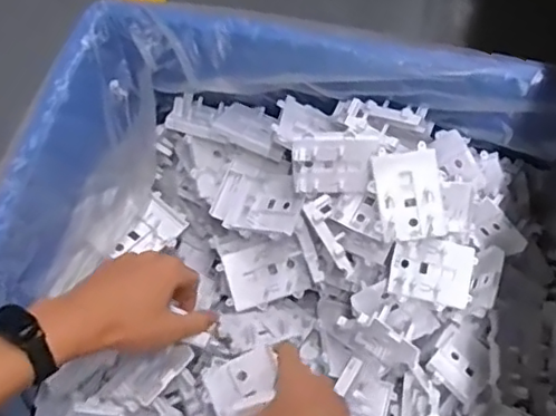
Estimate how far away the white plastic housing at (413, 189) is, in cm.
59.4
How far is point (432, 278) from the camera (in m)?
0.609
